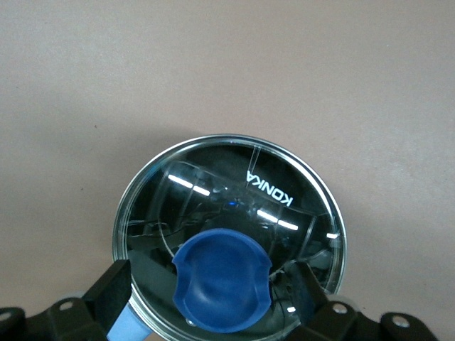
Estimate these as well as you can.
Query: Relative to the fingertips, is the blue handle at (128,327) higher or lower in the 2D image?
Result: Lower.
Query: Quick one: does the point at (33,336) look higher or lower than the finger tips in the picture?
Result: Lower.
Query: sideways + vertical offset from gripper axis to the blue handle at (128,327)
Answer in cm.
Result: 7.1 left, 6.5 down
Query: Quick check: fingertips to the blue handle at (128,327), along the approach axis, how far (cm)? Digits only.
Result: 4.8
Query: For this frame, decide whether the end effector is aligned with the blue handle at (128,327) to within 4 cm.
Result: No.
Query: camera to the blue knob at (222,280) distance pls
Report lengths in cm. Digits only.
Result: 15.9
